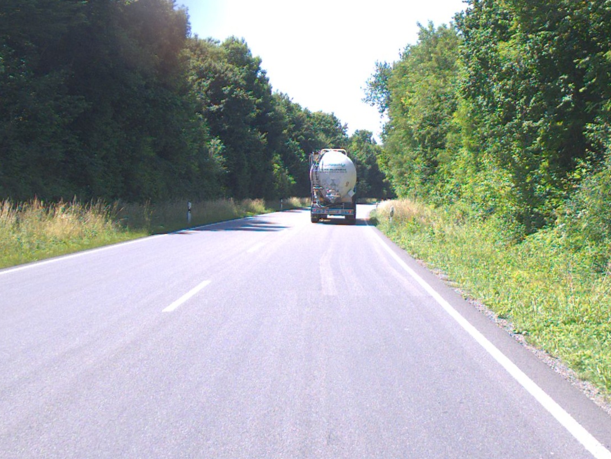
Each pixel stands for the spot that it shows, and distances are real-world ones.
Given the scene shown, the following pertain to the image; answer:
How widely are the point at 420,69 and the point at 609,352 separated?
59.3 m

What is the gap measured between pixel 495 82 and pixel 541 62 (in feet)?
12.7

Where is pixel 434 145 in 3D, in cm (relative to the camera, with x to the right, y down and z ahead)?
(756, -467, 5265)

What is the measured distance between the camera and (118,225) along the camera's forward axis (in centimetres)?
3228

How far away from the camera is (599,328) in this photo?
10.4 meters

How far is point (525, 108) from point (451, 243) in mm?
4264

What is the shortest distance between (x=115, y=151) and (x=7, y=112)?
9930mm

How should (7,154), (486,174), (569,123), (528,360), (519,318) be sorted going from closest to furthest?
(528,360) < (519,318) < (569,123) < (7,154) < (486,174)

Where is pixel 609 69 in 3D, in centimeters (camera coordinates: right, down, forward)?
(767, -383, 2232)

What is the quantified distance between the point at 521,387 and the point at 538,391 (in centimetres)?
18

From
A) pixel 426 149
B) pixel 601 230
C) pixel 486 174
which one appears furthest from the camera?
pixel 426 149

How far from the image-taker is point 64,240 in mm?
25513

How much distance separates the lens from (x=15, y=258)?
65.9 ft

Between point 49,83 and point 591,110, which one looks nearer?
point 591,110

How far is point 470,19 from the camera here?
109 feet

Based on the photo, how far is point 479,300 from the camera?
14013mm

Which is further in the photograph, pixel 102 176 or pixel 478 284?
pixel 102 176

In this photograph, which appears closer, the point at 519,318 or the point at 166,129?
the point at 519,318

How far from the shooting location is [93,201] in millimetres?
36068

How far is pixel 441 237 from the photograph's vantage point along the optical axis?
89.2 ft

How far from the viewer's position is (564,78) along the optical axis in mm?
24241

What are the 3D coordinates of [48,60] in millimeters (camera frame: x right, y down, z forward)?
(-11264, -7084, 39932)

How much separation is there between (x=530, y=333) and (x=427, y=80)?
181 ft
